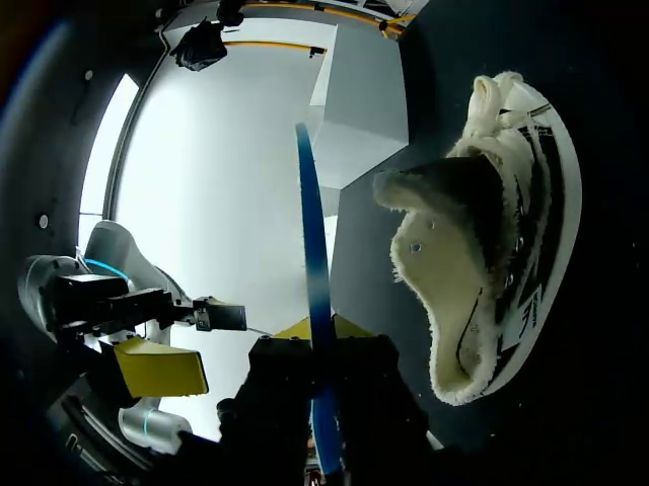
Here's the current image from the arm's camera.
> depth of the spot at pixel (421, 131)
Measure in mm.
262
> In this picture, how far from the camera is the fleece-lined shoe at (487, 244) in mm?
62
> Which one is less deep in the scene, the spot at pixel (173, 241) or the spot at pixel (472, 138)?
spot at pixel (472, 138)
